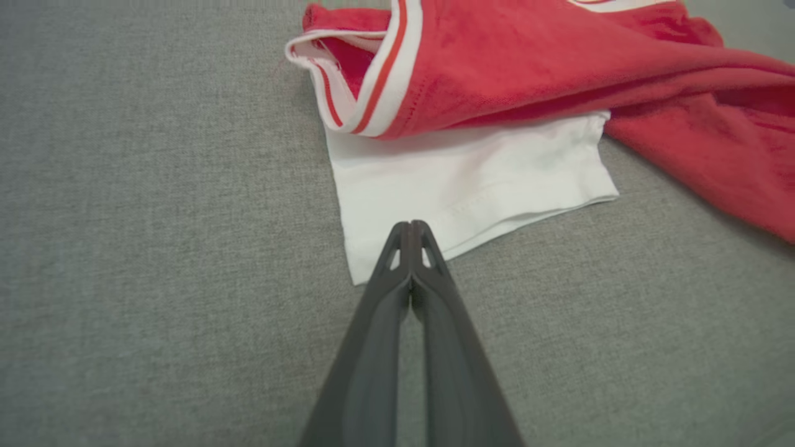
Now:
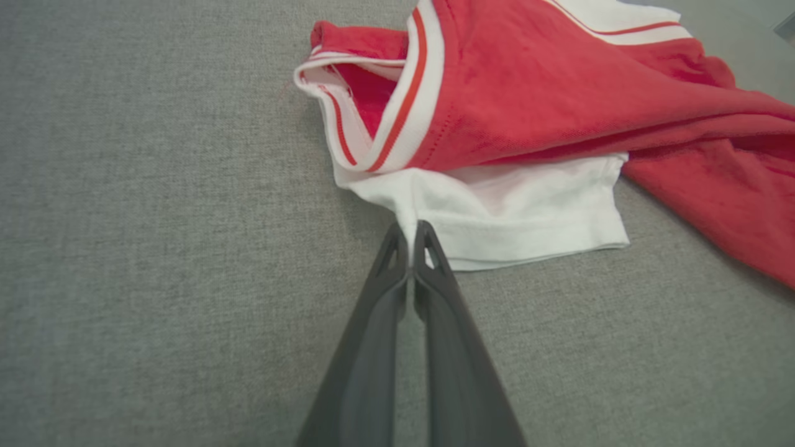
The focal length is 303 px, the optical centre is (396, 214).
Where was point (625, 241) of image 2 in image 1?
[614, 193]
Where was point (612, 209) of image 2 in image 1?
[598, 165]
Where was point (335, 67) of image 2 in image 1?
[323, 42]
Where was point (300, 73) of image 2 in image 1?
[291, 47]
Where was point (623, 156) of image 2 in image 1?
[605, 114]
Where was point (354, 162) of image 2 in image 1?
[341, 124]
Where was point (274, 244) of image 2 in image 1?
[274, 205]
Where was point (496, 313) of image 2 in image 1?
[482, 262]
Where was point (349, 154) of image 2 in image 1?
[337, 118]
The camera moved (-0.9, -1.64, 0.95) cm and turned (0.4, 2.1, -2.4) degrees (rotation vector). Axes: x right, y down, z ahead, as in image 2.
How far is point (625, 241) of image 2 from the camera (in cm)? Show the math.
Match in image 1: (614, 193)
Lens distortion: small
With the camera's turn undone = (614, 193) rotated by (-0.4, -2.1, 2.4) degrees = (598, 204)
Disparity in y = 204 - 241 = -37 px
Pixels from centre = 204 - 214 = -10 px
Depth = (focal length × move down - pixels from centre × move ahead) / disparity = (303 × (-1.64) - (-10) × 0.95) / (-37) = (-496.92 - (-9.5)) / (-37) = -487.42 / (-37) = 13.2 cm
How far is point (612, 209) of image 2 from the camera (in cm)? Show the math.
Match in image 1: (598, 165)
Lens distortion: small
With the camera's turn undone = (598, 165) rotated by (-0.4, -2.1, 2.4) degrees = (584, 176)
Disparity in y = 176 - 209 = -33 px
Pixels from centre = 176 - 214 = -38 px
Depth = (focal length × move down - pixels from centre × move ahead) / disparity = (303 × (-1.64) - (-38) × 0.95) / (-33) = (-496.92 - (-36.1)) / (-33) = -460.82 / (-33) = 14.0 cm
